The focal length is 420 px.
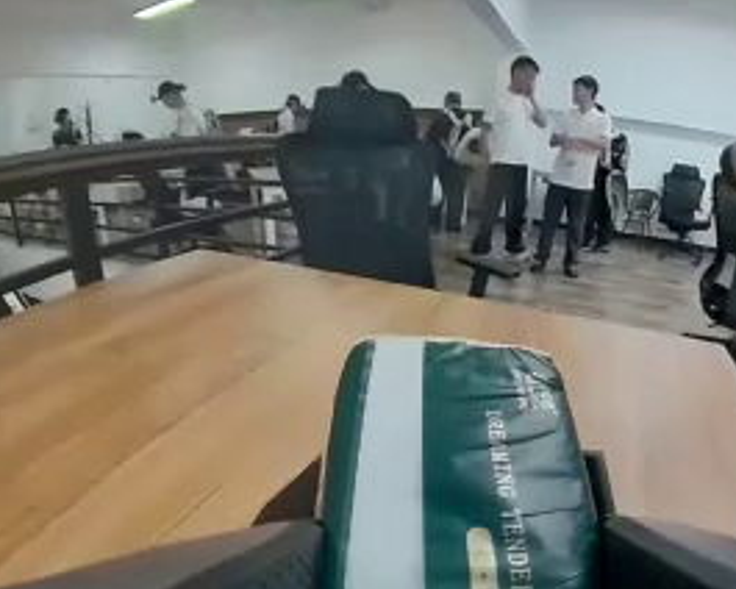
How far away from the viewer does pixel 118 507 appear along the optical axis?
10.35 inches

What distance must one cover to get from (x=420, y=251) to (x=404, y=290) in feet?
2.241

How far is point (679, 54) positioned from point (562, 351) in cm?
499.3

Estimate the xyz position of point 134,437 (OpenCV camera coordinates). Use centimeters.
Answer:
(-20.0, 11.6, 33.4)

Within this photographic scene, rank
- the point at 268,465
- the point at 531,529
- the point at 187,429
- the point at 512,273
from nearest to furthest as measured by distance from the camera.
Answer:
the point at 531,529 < the point at 268,465 < the point at 187,429 < the point at 512,273

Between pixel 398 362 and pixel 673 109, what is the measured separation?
518.9cm

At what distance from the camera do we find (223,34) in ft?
17.913

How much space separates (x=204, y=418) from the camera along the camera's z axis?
1.181 feet

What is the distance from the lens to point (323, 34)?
4.938 meters

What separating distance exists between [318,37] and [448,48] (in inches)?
65.79

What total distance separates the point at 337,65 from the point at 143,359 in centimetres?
541.2

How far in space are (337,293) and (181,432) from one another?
1.145ft

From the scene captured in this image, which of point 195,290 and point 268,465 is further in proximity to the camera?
point 195,290

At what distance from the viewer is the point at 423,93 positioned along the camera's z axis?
15.570ft

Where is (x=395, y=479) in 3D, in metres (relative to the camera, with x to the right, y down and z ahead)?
(0.005, 0.042, 0.091)

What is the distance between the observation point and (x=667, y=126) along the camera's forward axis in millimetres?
3688

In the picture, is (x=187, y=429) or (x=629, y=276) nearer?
(x=187, y=429)

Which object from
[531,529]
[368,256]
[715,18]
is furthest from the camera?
[715,18]

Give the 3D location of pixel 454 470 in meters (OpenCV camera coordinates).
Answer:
(0.019, 0.041, 0.091)

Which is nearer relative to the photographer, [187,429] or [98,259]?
[187,429]

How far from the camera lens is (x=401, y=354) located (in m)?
0.114

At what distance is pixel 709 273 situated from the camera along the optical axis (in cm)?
160.7

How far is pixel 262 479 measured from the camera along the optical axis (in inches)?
11.52
